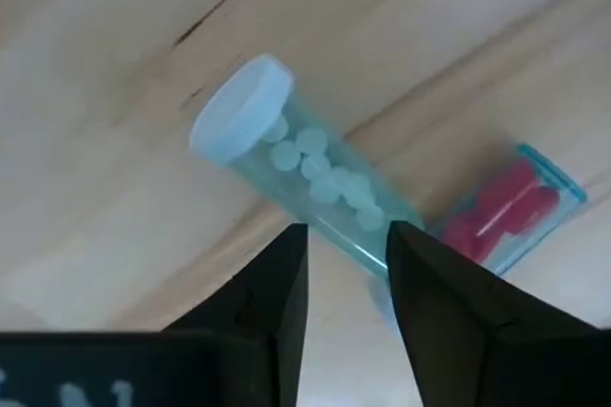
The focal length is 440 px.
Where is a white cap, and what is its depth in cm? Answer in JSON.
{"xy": [241, 111], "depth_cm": 9.6}
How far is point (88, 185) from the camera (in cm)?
11.7
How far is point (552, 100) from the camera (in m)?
0.12
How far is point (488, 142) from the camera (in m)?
0.12
